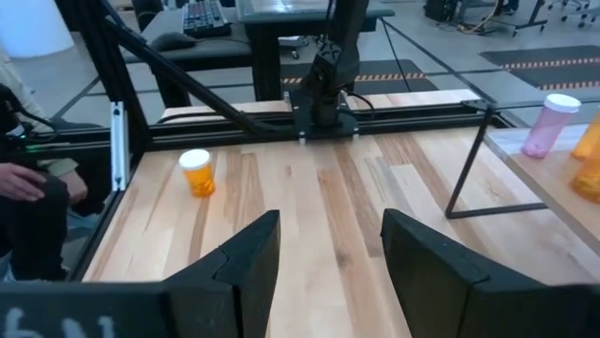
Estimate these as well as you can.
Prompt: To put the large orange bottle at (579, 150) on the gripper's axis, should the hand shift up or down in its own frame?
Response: The gripper should go down.

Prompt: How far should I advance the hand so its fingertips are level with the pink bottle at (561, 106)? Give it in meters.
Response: It's 0.188 meters.

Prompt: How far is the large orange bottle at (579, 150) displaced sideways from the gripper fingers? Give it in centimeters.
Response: Close to 27.2 centimeters right.

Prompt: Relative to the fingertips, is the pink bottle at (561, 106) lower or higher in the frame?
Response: In the frame, the pink bottle at (561, 106) appears higher than the fingertips.

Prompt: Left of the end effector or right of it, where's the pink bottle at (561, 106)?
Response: Right, that's it.

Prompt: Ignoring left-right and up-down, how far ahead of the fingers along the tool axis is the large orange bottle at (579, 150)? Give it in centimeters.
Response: I'd say 20.0 centimeters.

